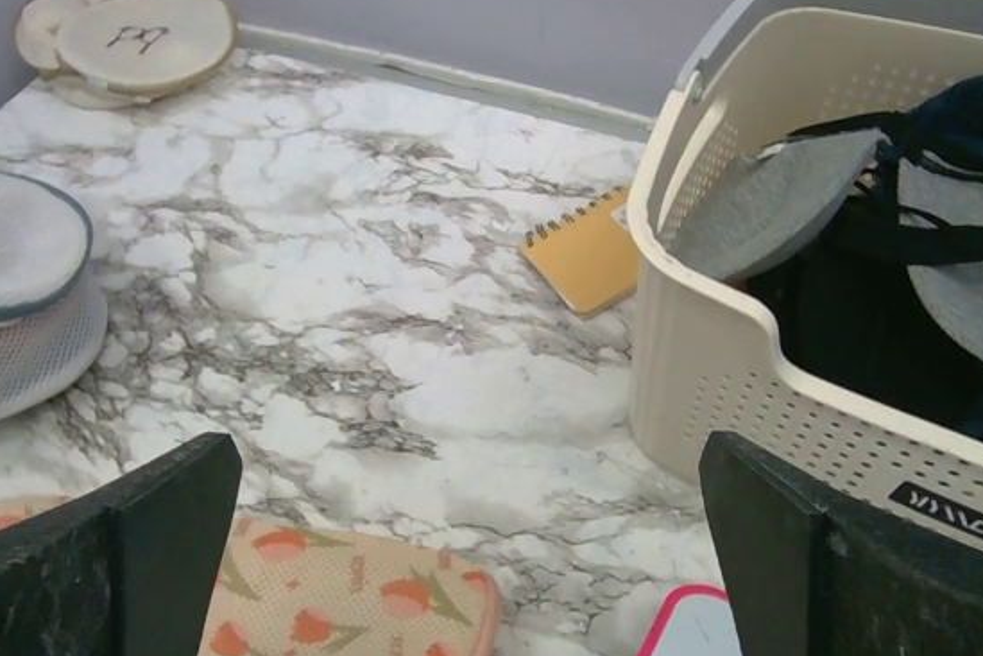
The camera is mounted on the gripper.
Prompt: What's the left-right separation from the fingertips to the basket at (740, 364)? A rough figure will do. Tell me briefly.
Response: Around 12 cm to the right.

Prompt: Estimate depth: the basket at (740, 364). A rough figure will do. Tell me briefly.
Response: About 34 cm.

